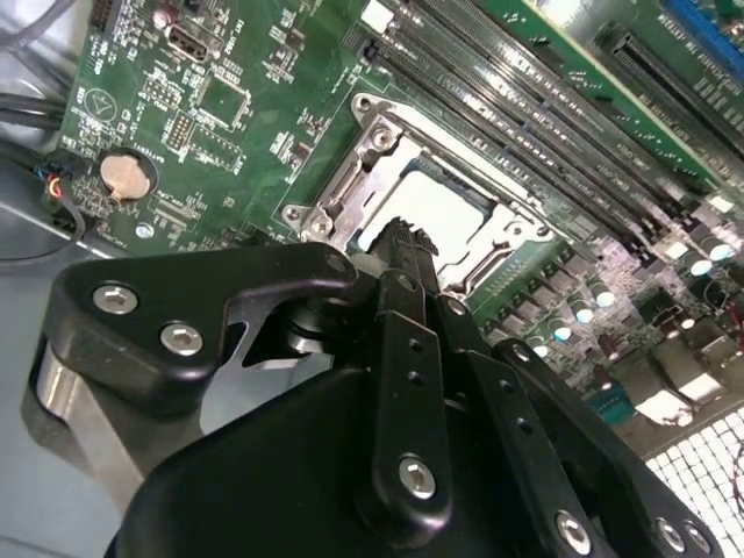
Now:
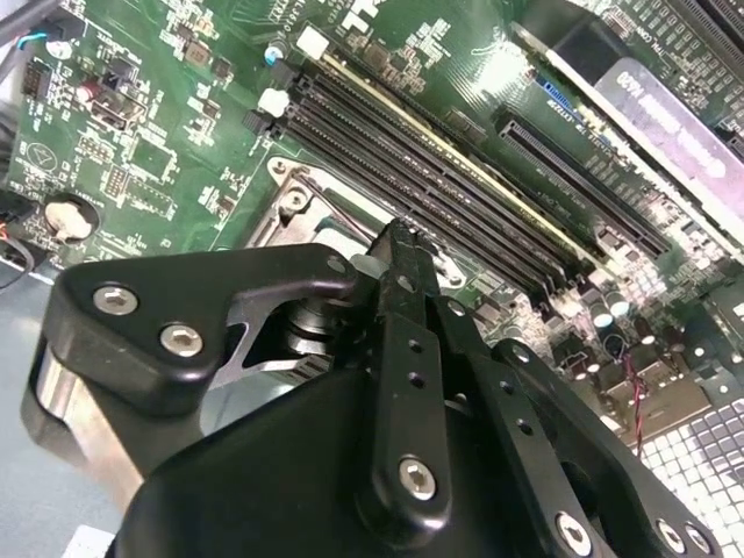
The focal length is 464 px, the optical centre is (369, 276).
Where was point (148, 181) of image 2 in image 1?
[216, 129]
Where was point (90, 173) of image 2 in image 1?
[152, 122]
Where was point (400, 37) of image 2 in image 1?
out of view
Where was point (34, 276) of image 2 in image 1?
[81, 245]
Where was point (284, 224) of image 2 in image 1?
[366, 170]
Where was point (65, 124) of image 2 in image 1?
[130, 65]
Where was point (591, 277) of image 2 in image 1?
[695, 214]
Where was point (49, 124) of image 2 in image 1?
[112, 66]
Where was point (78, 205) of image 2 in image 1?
[137, 159]
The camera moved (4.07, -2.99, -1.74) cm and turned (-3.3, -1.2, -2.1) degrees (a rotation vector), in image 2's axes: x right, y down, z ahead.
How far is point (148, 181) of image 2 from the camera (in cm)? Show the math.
In image 1: (216, 129)
Lens distortion: small
Without the rotation = (216, 129) rotated by (3.3, 1.2, 2.1) degrees = (230, 95)
Parallax in y = 95 − 181 = -86 px
Pixels from centre = 95 − 276 = -181 px
Depth = (focal length × move down − pixels from centre × move ahead) / parallax = (464 × (-2.99) − (-181) × (-1.74)) / (-86) = (-1387.36 − 314.94) / (-86) = -1702.3 / (-86) = 19.8 cm
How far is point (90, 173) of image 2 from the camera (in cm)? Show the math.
In image 1: (152, 122)
Lens distortion: small
Without the rotation = (152, 122) rotated by (3.3, 1.2, 2.1) degrees = (166, 86)
Parallax in y = 86 − 173 = -87 px
Pixels from centre = 86 − 276 = -190 px
Depth = (focal length × move down − pixels from centre × move ahead) / parallax = (464 × (-2.99) − (-190) × (-1.74)) / (-87) = (-1387.36 − 330.6) / (-87) = -1717.96 / (-87) = 19.7 cm
